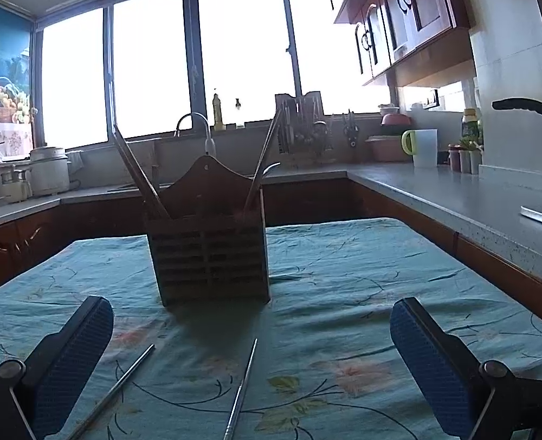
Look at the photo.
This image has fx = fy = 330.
The distance from the camera to the surface at (484, 213) is 0.48 meters.
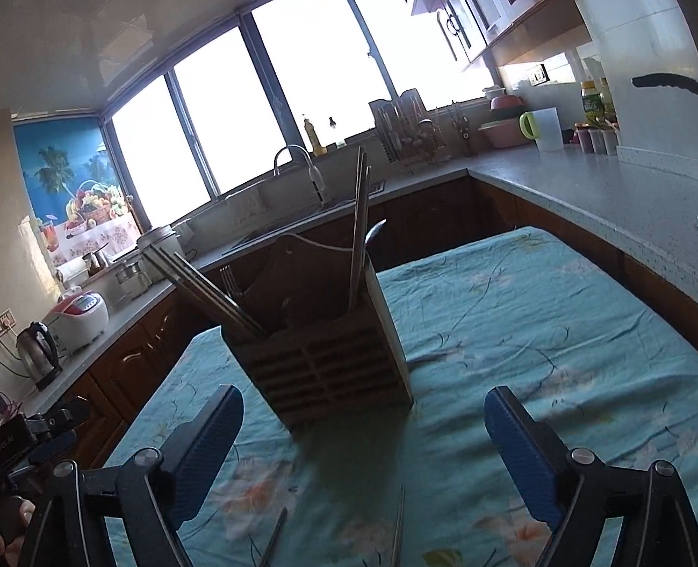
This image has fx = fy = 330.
The distance from the camera to the surface at (581, 382) is 0.23 meters.
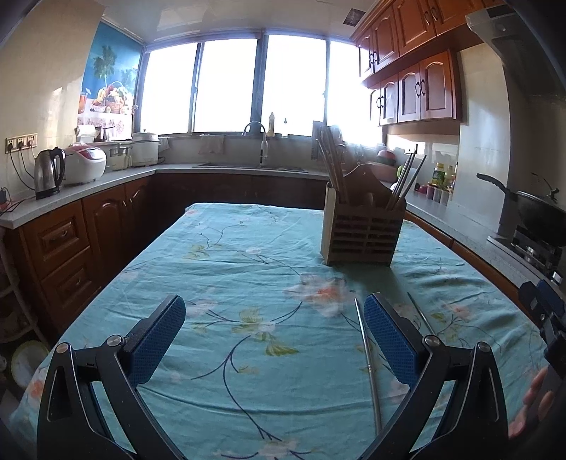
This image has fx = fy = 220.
The distance from the camera to the surface at (145, 92) is 1.72 meters.
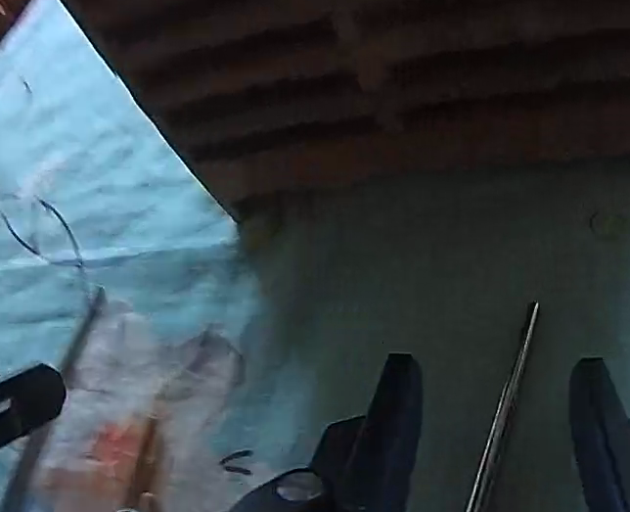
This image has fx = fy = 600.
The distance from the camera to the surface at (502, 1) is 0.11 meters.
